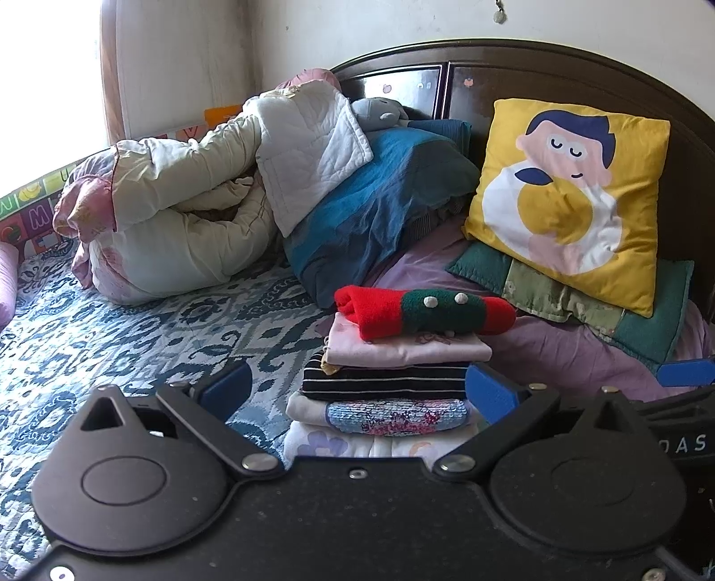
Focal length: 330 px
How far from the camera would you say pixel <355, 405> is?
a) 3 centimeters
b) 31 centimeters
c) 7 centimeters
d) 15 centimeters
b)
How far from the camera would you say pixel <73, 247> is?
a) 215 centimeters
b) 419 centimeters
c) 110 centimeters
c)
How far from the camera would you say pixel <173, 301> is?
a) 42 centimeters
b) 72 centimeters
b)
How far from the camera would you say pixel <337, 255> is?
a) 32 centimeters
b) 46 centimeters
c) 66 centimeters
c)
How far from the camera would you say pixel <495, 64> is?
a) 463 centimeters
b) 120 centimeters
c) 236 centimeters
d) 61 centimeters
d)
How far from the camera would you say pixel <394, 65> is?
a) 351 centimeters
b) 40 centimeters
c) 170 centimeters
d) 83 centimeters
d)
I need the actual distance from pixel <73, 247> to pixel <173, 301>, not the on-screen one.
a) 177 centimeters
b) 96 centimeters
b)
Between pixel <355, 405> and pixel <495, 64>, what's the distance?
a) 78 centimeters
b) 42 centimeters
a)
